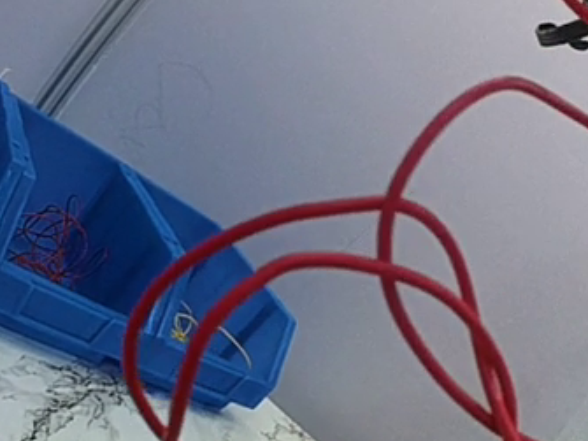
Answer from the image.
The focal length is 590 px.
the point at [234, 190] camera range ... 0.76 m
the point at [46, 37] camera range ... 0.70 m
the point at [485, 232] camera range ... 0.70 m
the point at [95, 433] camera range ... 0.38 m
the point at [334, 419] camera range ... 0.72 m
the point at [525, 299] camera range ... 0.69 m
